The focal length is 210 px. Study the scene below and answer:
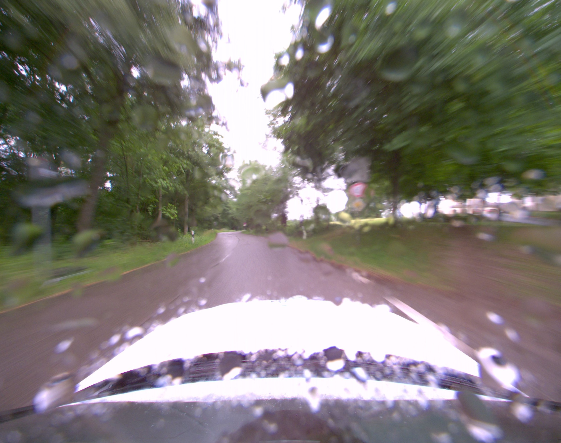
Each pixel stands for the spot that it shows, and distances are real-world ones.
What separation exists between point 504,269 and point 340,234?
22.4 feet

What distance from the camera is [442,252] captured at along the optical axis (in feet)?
19.9

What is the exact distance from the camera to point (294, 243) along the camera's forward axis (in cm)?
1347

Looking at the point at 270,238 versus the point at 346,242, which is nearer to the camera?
the point at 346,242

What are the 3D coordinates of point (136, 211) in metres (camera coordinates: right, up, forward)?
(-10.87, 0.63, 15.40)

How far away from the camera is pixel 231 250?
1149 cm

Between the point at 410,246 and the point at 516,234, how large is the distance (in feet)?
9.03

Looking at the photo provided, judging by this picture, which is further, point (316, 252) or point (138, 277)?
point (316, 252)

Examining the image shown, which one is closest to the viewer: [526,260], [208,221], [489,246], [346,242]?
[526,260]

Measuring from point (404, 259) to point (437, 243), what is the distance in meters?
1.30

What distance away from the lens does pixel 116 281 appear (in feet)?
18.7

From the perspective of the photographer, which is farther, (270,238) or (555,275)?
(270,238)

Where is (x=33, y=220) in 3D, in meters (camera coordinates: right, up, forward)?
(-11.37, -0.02, 9.51)

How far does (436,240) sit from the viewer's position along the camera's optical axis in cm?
682

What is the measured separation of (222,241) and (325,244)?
34.7 ft

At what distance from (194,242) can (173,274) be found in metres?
8.45

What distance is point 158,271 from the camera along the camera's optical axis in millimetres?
6641

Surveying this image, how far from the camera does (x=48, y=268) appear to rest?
5.17m

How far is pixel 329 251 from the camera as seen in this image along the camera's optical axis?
8860 millimetres

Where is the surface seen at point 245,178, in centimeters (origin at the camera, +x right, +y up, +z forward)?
(-746, 806, 4060)

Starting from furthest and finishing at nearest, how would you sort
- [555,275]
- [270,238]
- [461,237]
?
[270,238] → [461,237] → [555,275]

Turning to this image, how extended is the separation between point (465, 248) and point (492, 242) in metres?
0.64

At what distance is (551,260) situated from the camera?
484 cm
